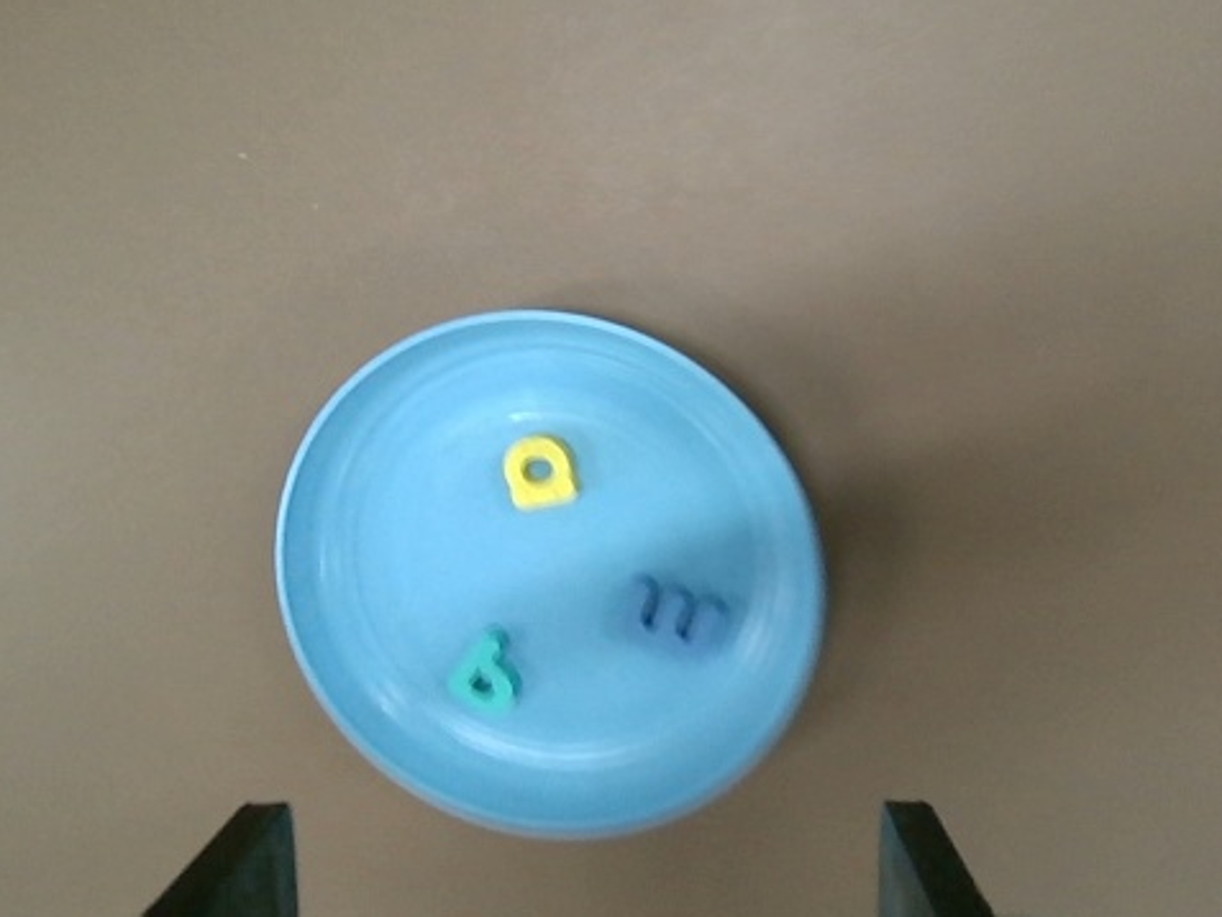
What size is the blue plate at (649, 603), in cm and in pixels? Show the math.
Actual size: about 19.8 cm
Edge pixels: (277, 575), (823, 575)
Apparent size = 823 - 277 = 546 px
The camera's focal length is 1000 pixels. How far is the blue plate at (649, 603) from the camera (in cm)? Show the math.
Depth = focal length * actual size / apparent size = 1000 * 19.8 / 546 = 36.3 cm
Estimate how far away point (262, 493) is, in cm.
38.4
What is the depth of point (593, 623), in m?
0.37
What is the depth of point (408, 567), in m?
0.38
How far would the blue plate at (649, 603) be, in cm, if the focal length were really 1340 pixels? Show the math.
Depth = focal length * actual size / apparent size = 1340 * 19.8 / 546 = 48.6 cm
